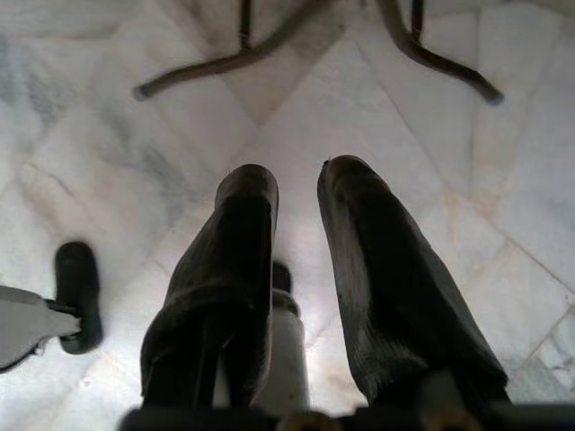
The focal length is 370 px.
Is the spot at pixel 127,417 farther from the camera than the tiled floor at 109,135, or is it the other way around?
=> the tiled floor at 109,135
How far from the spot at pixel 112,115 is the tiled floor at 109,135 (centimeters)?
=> 3.7 cm
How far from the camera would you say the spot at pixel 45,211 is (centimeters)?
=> 64.8 cm
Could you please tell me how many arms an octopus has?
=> An octopus has eight arms.
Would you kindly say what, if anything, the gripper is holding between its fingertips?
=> The gripper isn't holding anything between its fingertips.
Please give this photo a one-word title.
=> Downward
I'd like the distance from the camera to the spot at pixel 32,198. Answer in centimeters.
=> 64.8 cm
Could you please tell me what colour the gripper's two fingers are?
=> The gripper's two fingers are black or very dark.
